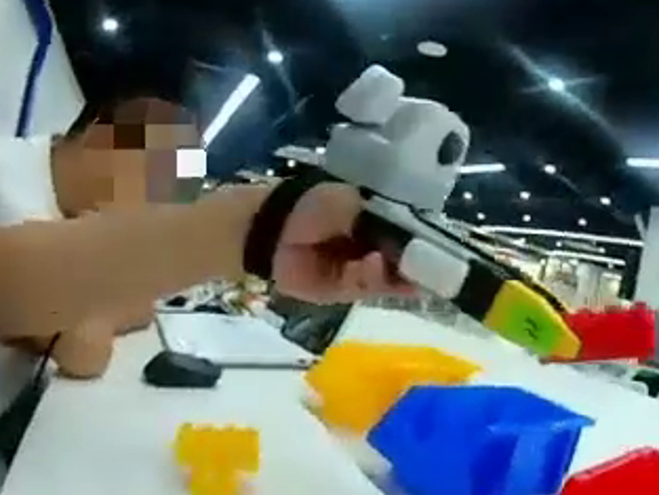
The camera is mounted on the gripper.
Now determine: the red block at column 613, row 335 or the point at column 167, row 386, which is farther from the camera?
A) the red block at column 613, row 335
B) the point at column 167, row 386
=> B) the point at column 167, row 386
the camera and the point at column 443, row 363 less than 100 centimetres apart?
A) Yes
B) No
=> A) Yes
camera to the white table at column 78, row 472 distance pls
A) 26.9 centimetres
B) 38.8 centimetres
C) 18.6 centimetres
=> A) 26.9 centimetres
